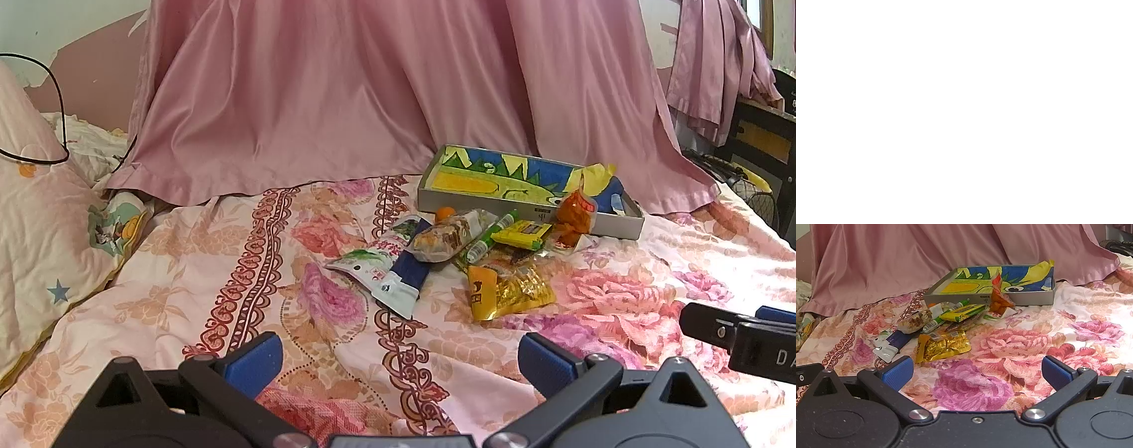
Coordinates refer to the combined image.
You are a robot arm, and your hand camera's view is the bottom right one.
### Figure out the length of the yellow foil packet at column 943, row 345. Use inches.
3.9

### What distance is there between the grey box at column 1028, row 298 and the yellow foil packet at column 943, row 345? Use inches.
8.9

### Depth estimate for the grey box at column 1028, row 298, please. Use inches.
17.8

